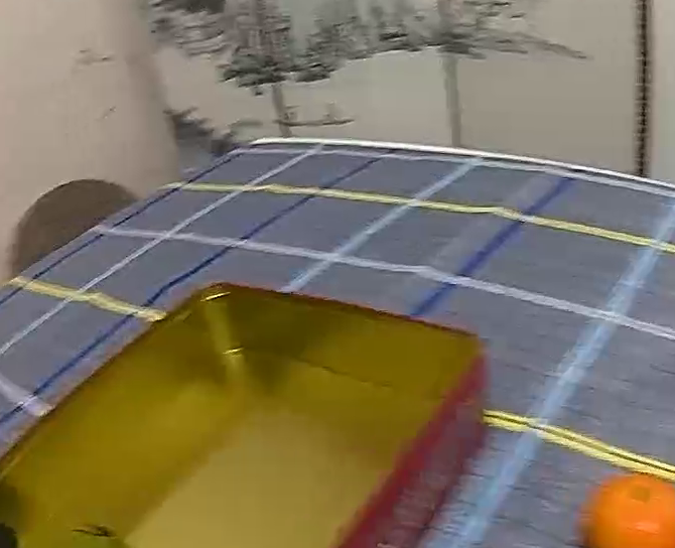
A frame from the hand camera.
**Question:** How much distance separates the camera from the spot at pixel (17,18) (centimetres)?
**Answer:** Close to 149.7 cm.

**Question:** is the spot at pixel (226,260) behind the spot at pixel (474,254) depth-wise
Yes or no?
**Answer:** Yes.

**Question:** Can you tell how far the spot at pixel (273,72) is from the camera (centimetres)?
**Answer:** Roughly 151.0 cm.

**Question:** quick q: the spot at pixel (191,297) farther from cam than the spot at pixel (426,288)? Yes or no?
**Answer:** No.

